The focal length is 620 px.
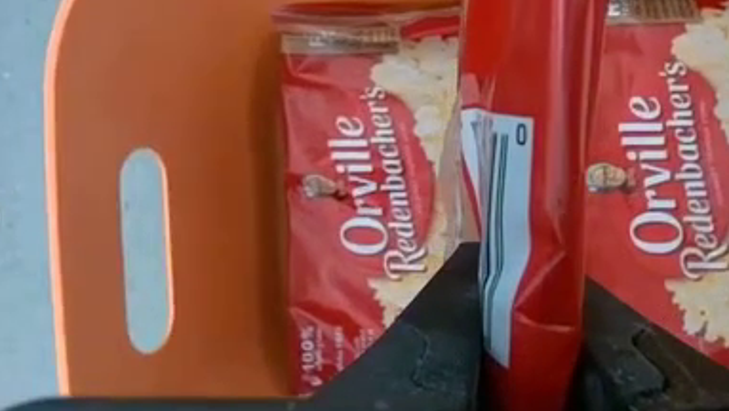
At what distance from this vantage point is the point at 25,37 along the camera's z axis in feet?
4.18

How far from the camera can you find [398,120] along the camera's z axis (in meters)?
0.22

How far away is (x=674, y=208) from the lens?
0.636 feet

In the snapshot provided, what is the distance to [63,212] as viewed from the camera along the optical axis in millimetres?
168

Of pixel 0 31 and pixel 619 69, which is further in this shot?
pixel 0 31

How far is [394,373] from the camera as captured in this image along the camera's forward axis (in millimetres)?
62

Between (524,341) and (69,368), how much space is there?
137mm

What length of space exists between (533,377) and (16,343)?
1473 mm

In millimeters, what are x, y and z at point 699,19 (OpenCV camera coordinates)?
(110, -61, 186)

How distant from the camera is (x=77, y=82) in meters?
0.17

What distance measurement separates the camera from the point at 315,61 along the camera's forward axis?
0.745 ft

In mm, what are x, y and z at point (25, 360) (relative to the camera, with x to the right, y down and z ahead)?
(-658, 303, 1342)

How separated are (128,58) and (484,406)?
0.15 metres

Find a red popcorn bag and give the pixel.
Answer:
(537, 103)

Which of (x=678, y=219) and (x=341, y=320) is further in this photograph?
(x=341, y=320)

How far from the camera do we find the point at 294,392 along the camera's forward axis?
0.789 ft

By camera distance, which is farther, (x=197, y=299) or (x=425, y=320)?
(x=197, y=299)
